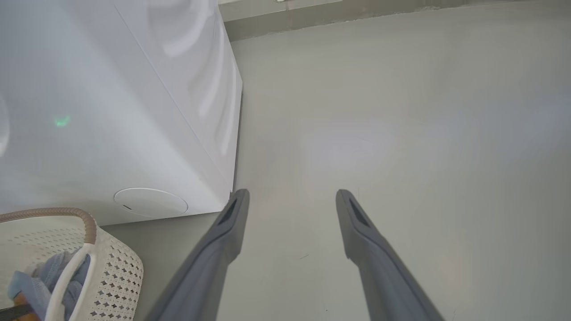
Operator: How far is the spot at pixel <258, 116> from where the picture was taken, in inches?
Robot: Approximately 21.4 inches.
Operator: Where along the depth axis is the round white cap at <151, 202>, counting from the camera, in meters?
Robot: It's roughly 0.337 meters from the lens.
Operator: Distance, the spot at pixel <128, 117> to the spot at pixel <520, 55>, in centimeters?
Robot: Straight line: 86.4 centimeters.
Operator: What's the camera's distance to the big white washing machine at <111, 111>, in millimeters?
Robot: Around 197 millimeters.
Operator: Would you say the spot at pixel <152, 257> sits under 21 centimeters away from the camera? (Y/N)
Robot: N
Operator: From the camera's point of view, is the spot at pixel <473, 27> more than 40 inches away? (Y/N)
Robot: N
